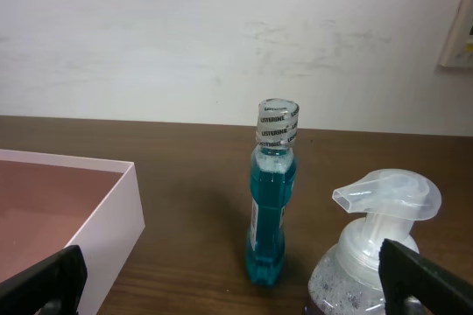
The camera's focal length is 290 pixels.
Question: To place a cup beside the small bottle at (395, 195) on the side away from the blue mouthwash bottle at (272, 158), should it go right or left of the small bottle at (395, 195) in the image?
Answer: right

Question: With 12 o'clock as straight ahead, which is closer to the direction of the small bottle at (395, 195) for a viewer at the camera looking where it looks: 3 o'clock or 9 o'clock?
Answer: 3 o'clock

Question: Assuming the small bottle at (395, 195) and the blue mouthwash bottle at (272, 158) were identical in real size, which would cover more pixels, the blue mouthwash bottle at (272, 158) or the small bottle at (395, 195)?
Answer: the small bottle

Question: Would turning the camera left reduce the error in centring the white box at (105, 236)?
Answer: yes

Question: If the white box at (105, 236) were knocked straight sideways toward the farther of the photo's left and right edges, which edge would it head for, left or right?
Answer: right

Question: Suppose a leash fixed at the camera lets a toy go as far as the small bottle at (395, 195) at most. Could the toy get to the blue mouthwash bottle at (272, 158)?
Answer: no

